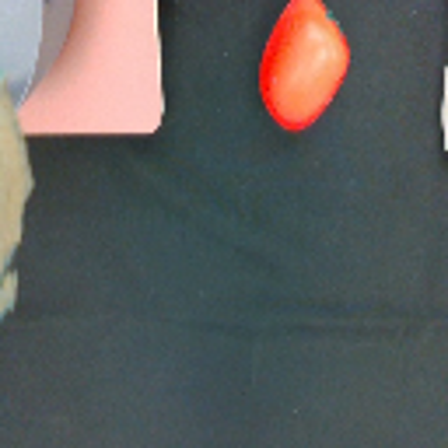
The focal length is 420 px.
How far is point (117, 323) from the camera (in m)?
0.373
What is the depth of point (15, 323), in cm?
36.6
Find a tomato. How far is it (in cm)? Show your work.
Pixel: (302, 64)
Opposite edges: (268, 47), (340, 83)
Span in pixels = √((340 - 268)² + (83 - 47)²) = 80 px
Actual span ≈ 5.1 cm
Depth = focal length × actual span / span in pixels = 420 × 5.1 / 80 = 26.8 cm
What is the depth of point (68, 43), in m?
0.259
